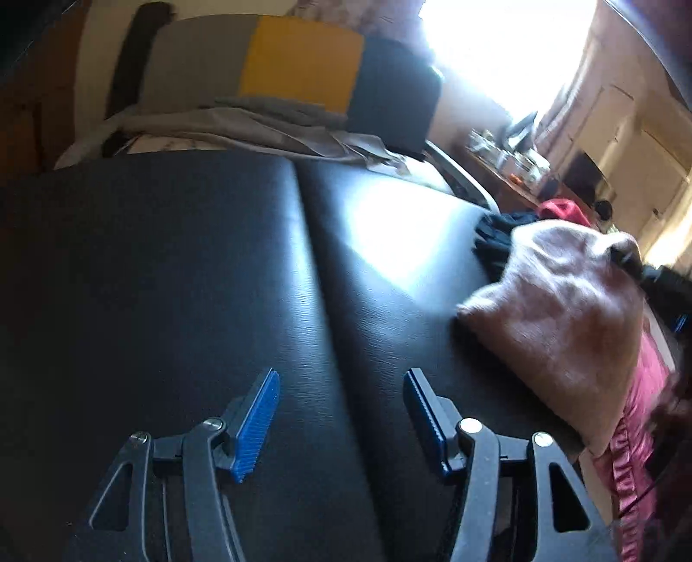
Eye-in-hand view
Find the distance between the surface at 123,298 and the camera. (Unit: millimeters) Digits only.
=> 149
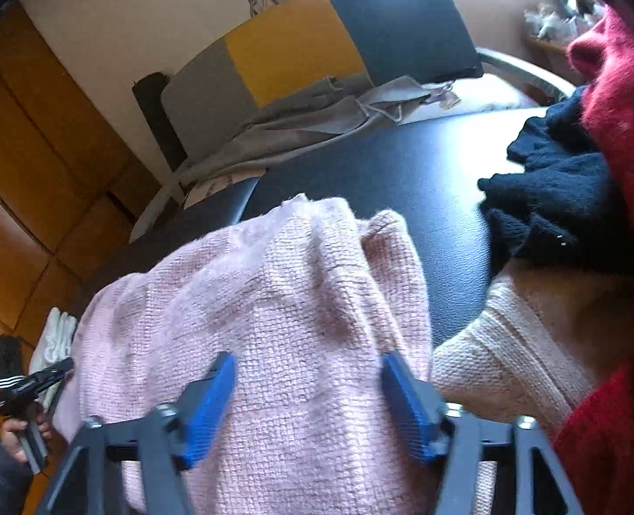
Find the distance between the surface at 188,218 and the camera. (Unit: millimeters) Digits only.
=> 471
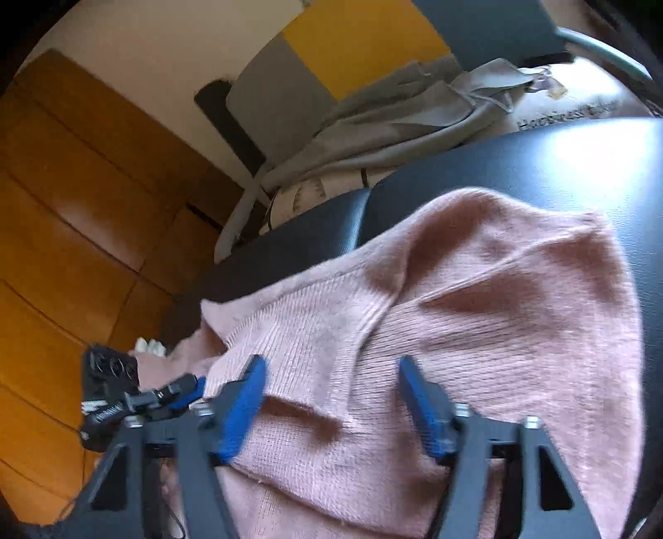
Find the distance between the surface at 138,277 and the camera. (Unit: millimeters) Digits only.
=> 908
